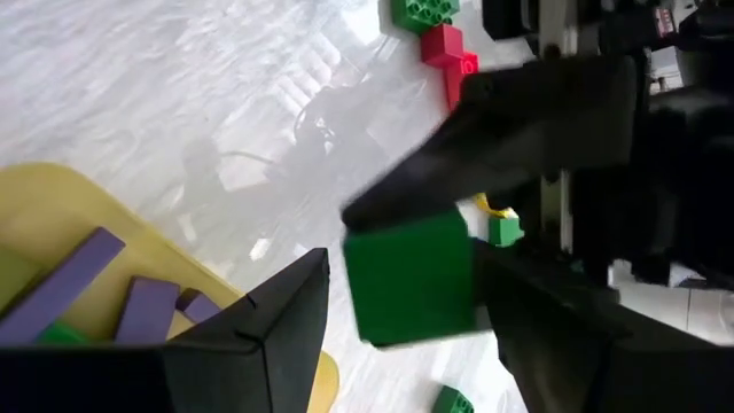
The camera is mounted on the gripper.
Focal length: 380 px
- Which half of the photo could be discarded by mistake without losing the part of the yellow tray near x=54, y=204, left or right?
= right
- Which way should the yellow tray near x=54, y=204 be pushed to move it toward the nearest side edge of the photo, left or right?
= left
